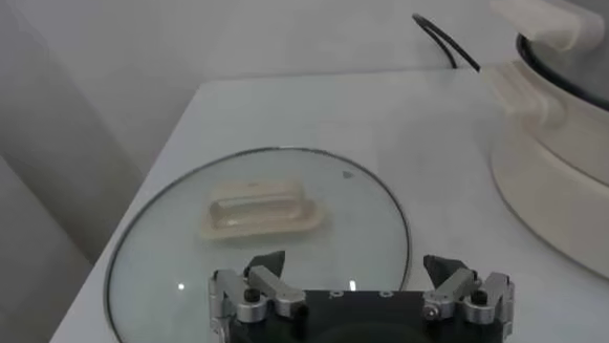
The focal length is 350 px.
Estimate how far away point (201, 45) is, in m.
0.555
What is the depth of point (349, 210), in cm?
35.4
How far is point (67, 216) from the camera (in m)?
0.740
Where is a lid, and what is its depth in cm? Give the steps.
Pixel: (348, 255)
Opposite edges: (106, 312), (388, 189)
Size in the image = √((388 - 106)² + (312 - 189)²) = 308 px
Physical size ≈ 28.0 cm
Depth = focal length × physical size / size in the image = 350 × 28.0 / 308 = 31.8 cm
